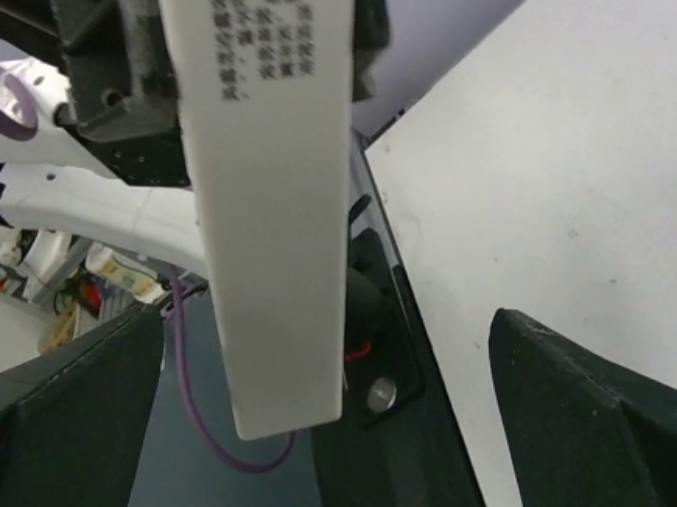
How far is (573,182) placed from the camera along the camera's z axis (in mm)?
467

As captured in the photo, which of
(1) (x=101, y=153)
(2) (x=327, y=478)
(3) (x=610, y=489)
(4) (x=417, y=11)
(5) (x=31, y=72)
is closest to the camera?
(3) (x=610, y=489)

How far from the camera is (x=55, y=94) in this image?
323 millimetres

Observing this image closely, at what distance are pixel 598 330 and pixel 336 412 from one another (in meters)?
0.287

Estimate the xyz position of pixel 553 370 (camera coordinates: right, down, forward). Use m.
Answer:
(0.038, 0.021, 0.108)

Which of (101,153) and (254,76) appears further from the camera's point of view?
(101,153)

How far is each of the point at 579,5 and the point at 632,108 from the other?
0.523ft

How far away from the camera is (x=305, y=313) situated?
0.132 metres

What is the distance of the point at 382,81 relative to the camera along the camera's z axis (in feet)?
2.405

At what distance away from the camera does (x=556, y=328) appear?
417mm

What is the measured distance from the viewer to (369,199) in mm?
644

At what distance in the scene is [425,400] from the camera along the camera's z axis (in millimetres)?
468

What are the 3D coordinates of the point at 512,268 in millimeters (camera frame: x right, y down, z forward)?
(134, 11, 471)

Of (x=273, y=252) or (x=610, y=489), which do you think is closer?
(x=610, y=489)

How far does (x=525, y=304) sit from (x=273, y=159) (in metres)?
0.377

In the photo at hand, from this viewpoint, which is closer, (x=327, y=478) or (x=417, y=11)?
(x=327, y=478)

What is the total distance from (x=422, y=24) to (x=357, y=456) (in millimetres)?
477

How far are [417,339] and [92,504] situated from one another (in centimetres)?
41.1

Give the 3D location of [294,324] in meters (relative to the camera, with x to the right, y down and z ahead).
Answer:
(-0.009, 0.015, 0.134)

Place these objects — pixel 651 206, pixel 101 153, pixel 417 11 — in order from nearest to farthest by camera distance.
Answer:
pixel 101 153, pixel 651 206, pixel 417 11

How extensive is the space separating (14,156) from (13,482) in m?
0.351

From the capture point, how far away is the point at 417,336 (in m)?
0.506

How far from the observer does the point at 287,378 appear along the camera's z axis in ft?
0.481
